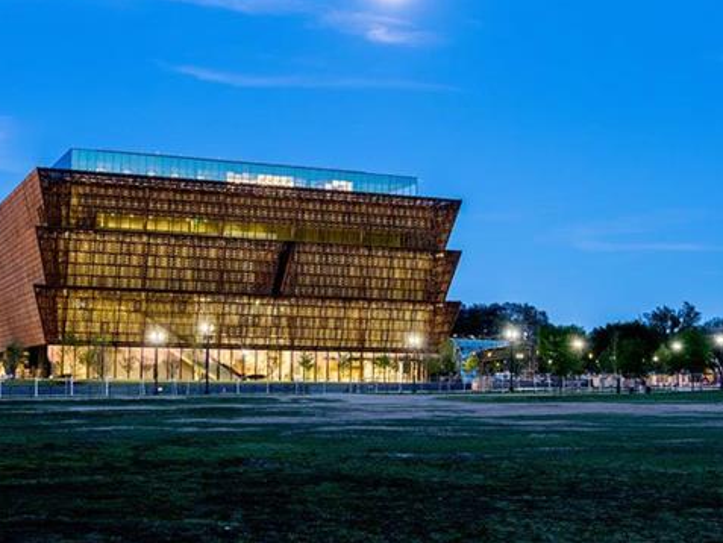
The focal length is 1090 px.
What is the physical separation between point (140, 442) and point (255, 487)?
993cm

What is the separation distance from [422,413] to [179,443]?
19.9m

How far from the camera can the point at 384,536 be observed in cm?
932

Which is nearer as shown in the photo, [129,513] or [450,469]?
[129,513]

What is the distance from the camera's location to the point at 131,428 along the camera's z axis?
28645mm

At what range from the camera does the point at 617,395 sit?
74.7 meters

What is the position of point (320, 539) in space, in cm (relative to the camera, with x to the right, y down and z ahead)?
(-34, 223, 913)

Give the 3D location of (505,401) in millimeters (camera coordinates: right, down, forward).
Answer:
(8115, 7308, 61442)

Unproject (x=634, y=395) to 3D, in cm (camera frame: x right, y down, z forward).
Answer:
(1872, 849, 7456)

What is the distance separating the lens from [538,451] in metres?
19.5

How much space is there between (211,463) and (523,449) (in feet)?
19.9

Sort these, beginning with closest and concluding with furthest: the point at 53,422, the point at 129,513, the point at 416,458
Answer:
the point at 129,513 → the point at 416,458 → the point at 53,422

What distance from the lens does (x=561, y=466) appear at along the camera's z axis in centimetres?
1613

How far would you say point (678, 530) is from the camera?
955 centimetres

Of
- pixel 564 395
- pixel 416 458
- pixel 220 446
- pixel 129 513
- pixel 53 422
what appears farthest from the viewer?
pixel 564 395

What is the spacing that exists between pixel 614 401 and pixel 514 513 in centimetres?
4934

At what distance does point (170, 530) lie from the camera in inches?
381

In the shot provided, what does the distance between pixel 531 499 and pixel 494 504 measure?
2.05ft

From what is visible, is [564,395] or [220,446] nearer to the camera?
[220,446]

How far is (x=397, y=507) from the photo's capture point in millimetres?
11265

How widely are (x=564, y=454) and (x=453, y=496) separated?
276 inches

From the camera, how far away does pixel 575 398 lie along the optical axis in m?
66.7
